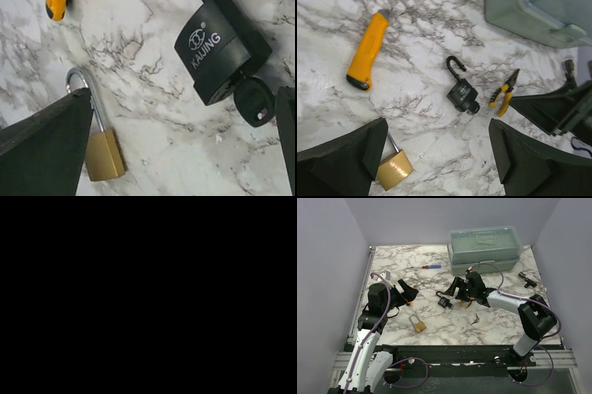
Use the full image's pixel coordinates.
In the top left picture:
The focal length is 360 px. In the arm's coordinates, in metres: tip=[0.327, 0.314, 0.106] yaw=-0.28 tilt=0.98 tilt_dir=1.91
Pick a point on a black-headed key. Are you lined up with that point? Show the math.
Black-headed key: pixel (254, 100)
Going straight down, the gripper lands at: (290, 66)
Gap right in the picture ≈ -0.012 m
Gap up in the picture ≈ -0.019 m
Picture right, in the arm's axes = (cos(yaw), sin(yaw)) = (cos(-0.28), sin(-0.28)) = (0.961, -0.276)
Picture up, in the arm's axes = (-sin(yaw), cos(yaw)) = (0.276, 0.961)
Move = gap right · picture right + gap up · picture up = -0.012 · (0.961, -0.276) + (-0.019) · (0.276, 0.961) = (-0.017, -0.015) m
Goal = tip + move = (0.327, 0.314) + (-0.017, -0.015) = (0.310, 0.299) m
Distance to move = √((-0.017)² + (-0.015)²) = 0.023 m
Lined up (within 0.02 m)? 0.023 ≥ 0.02, so no
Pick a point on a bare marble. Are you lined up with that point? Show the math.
Bare marble: pixel (189, 195)
Going straight down, the gripper lands at: (290, 66)
Gap right in the picture ≈ -0.089 m
Gap up in the picture ≈ -0.116 m
Picture right, in the arm's axes = (cos(yaw), sin(yaw)) = (cos(-0.28), sin(-0.28)) = (0.961, -0.276)
Picture up, in the arm's axes = (-sin(yaw), cos(yaw)) = (0.276, 0.961)
Move = gap right · picture right + gap up · picture up = -0.089 · (0.961, -0.276) + (-0.116) · (0.276, 0.961) = (-0.118, -0.087) m
Goal = tip + move = (0.327, 0.314) + (-0.118, -0.087) = (0.209, 0.227) m
Distance to move = √((-0.118)² + (-0.087)²) = 0.147 m
Lined up (within 0.02 m)? 0.147 ≥ 0.02, so no
